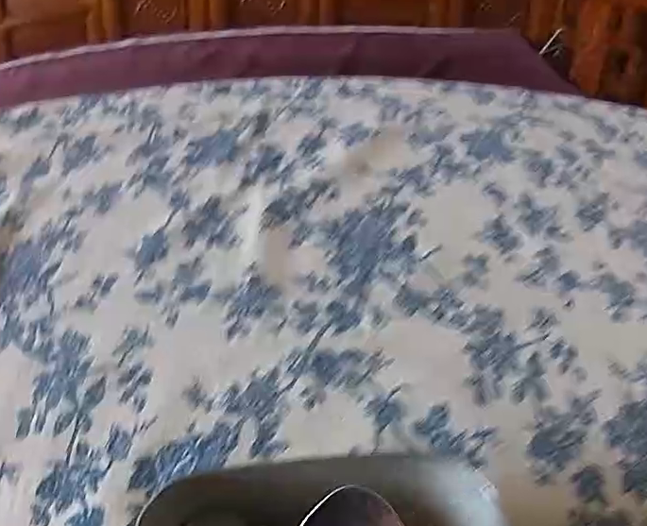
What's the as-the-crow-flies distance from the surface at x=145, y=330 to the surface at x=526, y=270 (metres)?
Roughly 0.237 m.
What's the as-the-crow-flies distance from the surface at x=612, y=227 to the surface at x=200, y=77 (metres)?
Roughly 0.697 m.
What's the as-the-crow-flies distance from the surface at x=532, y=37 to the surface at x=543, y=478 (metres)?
Roughly 1.137 m.
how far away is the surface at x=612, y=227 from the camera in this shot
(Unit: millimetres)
413 mm.
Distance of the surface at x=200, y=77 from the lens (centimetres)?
Around 90.1 cm.
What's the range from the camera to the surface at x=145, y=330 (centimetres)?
Roughly 30.7 cm.
